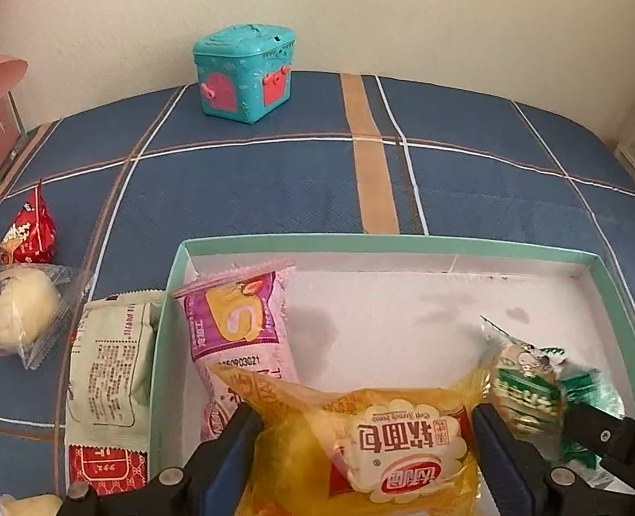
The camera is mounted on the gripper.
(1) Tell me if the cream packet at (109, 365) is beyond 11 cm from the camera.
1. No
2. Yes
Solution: 2
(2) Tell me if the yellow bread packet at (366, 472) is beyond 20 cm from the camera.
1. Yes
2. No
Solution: 2
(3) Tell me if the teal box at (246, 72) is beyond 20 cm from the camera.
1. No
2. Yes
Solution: 2
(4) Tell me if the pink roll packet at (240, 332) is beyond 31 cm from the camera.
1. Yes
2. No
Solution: 2
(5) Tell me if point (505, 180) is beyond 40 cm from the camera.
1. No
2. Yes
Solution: 1
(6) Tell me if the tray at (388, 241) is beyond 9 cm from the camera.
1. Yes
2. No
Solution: 1
